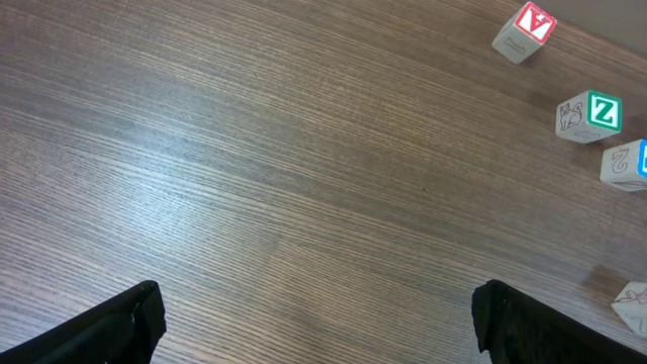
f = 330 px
Q: lateral offset of the blue-faced cube near (623,171) from the end effector's fingertips. Round it.
Should be 9 in to the right.

How far ahead, along the approach direction, is the blue-faced cube near (623,171) from the gripper fingers? Round it.
7 in forward.

